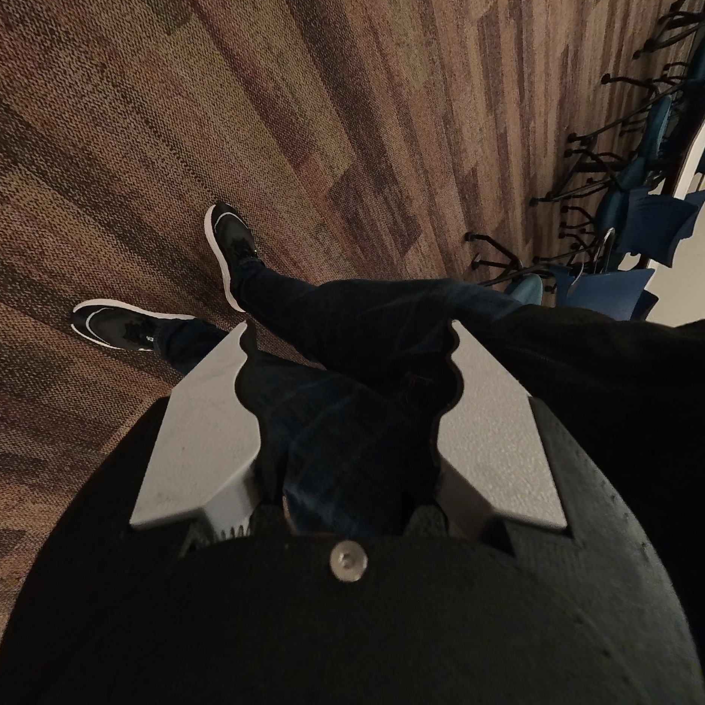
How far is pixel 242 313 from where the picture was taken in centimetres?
100.6

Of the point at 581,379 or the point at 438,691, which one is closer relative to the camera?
the point at 438,691

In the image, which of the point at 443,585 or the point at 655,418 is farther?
the point at 655,418

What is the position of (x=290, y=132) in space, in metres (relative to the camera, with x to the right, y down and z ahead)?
(-0.192, -0.667, 0.907)

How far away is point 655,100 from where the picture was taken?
2049mm

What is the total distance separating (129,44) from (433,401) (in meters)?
0.95

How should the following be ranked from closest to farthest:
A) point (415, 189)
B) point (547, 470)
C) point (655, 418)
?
point (547, 470), point (655, 418), point (415, 189)

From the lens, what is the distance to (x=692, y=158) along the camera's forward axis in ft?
5.83

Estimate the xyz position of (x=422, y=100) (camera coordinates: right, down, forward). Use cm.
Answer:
(27.6, -101.1, 120.5)

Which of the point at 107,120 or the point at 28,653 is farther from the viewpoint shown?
the point at 107,120

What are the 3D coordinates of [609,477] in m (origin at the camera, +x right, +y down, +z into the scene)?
(0.151, 0.073, 0.181)

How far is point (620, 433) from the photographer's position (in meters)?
0.19

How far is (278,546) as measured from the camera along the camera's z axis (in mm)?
51

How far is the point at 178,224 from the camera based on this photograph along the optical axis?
0.80 m

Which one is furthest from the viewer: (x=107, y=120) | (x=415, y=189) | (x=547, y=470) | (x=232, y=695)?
(x=415, y=189)

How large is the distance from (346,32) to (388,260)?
75.3 cm

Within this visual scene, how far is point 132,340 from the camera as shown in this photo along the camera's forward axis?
2.444ft

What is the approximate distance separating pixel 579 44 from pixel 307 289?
2.64 meters

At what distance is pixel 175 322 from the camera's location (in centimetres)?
76.2

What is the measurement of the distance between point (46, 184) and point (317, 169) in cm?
69.7

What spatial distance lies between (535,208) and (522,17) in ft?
3.74

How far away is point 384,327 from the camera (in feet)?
1.44

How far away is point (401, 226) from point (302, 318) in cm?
100.6
